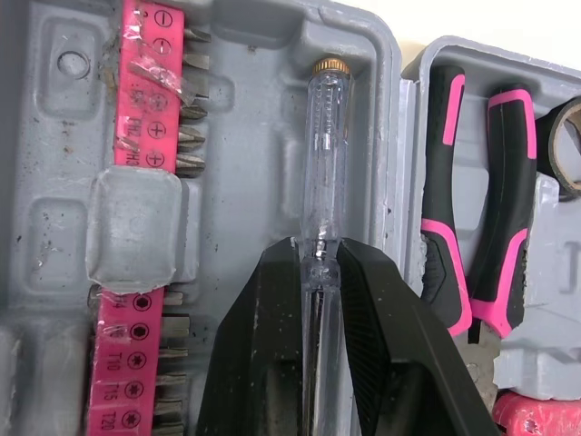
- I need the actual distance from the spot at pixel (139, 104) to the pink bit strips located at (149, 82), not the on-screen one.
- roughly 0.3 inches
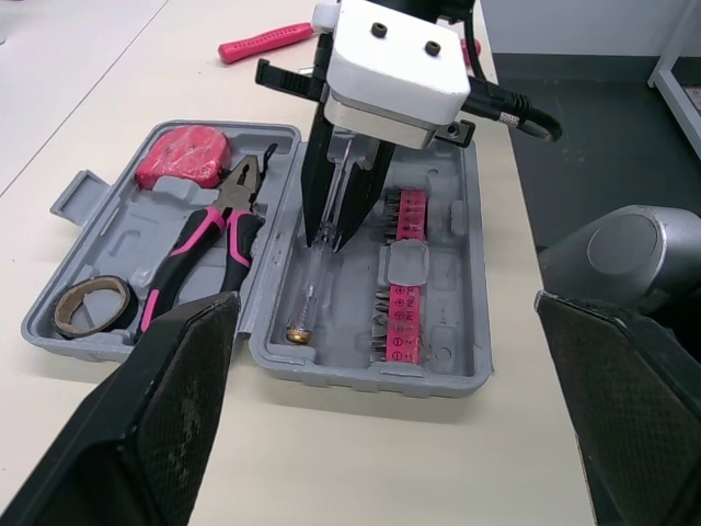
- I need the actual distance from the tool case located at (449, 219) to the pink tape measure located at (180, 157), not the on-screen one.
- roughly 7.9 inches
